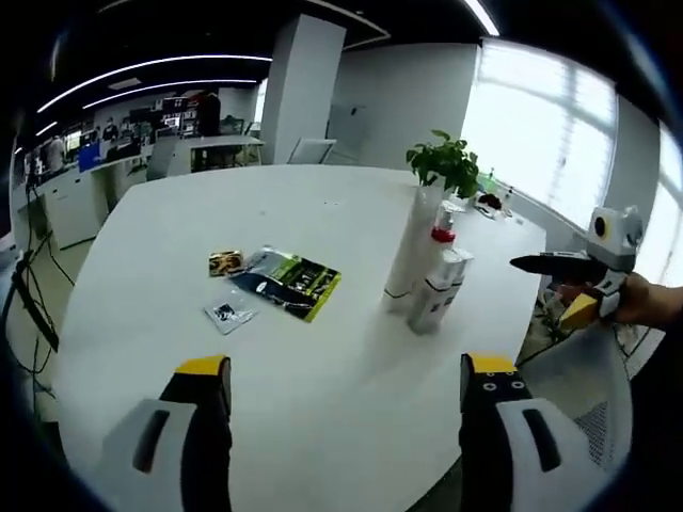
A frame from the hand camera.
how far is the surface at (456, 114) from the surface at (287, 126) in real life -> 206.0 cm
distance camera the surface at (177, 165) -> 154.1 cm
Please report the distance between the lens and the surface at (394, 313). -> 32.9 cm
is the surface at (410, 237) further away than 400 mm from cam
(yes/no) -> No
